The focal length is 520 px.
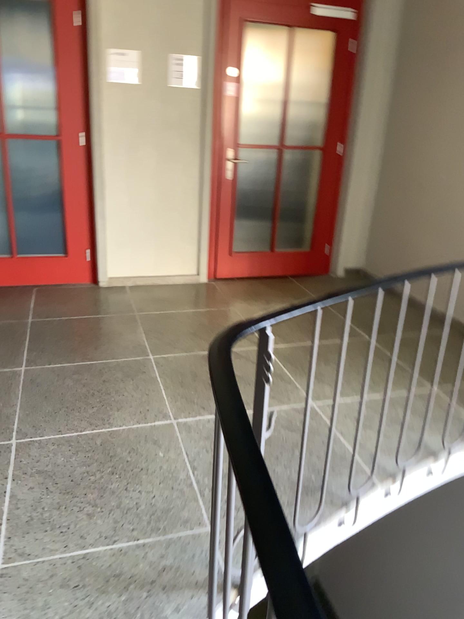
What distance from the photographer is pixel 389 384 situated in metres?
2.14

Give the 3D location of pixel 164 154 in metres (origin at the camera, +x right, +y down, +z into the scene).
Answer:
(-0.52, -1.16, 3.92)

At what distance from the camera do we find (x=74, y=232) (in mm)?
3984

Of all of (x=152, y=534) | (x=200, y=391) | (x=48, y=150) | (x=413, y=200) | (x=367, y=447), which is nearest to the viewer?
(x=152, y=534)

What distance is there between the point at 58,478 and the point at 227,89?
3070mm

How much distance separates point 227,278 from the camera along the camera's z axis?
14.7ft

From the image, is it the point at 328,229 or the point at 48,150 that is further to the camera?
the point at 328,229

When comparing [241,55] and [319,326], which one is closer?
[319,326]

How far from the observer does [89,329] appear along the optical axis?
10.9ft

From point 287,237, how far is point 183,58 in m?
1.90

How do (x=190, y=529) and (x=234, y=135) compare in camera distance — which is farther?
(x=234, y=135)

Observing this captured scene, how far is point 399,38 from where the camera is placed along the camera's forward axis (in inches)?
162

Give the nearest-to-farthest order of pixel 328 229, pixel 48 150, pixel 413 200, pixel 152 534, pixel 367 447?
pixel 152 534, pixel 367 447, pixel 48 150, pixel 413 200, pixel 328 229

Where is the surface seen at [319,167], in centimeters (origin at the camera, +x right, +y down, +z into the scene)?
(75, -123, 453)

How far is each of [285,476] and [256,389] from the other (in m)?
0.88

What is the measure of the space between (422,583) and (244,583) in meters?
3.52

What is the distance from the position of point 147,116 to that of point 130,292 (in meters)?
1.31

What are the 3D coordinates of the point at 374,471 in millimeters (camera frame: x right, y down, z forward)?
(608, 703, 2229)

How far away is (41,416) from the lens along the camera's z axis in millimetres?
2400

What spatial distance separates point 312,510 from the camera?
1.90 m

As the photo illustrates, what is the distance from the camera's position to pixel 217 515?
1.09 m

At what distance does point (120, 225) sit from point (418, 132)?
2.39 m

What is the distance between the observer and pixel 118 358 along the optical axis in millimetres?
2971
